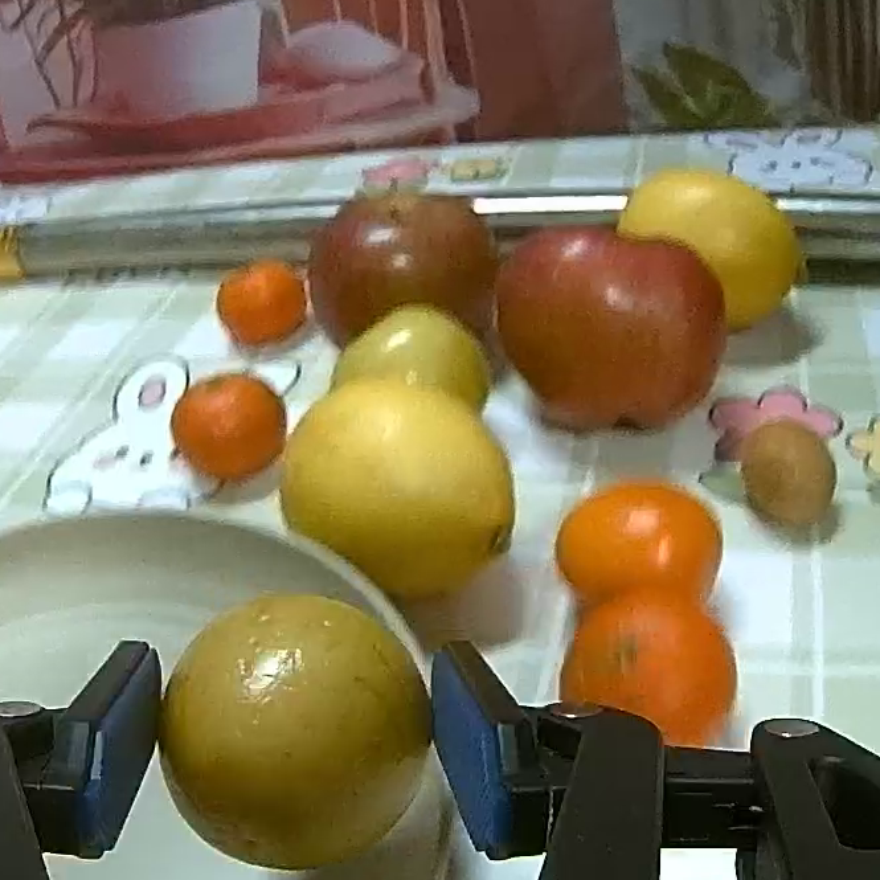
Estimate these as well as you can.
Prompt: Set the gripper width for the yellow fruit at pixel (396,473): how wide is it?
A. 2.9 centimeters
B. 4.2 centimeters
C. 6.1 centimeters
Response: C

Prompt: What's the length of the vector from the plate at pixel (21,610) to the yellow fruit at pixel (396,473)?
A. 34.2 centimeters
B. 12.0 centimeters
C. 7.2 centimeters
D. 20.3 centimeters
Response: B

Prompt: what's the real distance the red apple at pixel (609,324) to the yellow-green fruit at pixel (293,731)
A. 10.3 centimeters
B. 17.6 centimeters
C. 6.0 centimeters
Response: B

